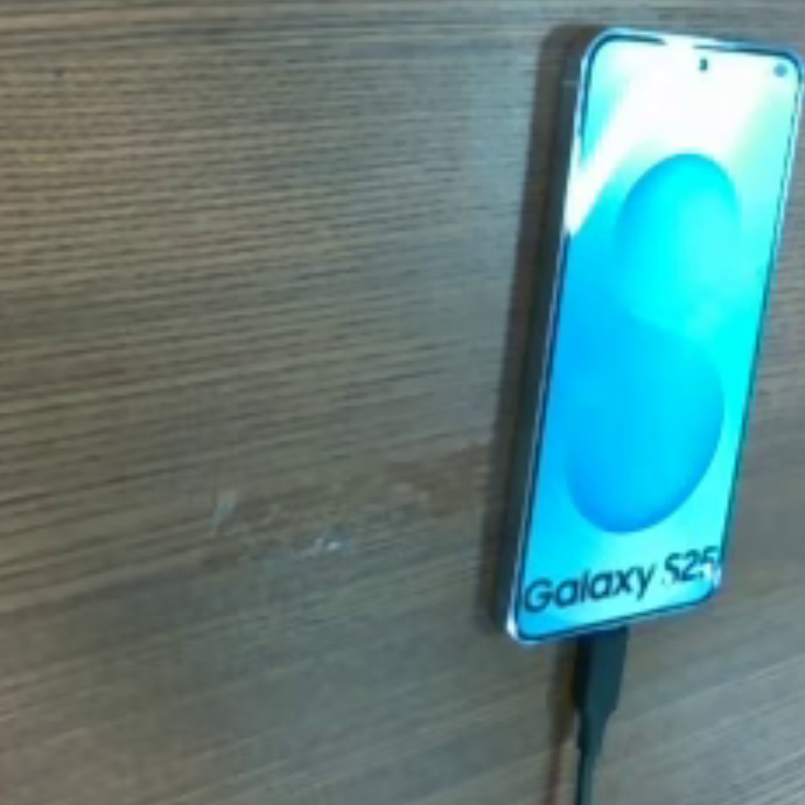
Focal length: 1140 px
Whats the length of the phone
0.145 m
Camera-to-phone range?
0.263 m
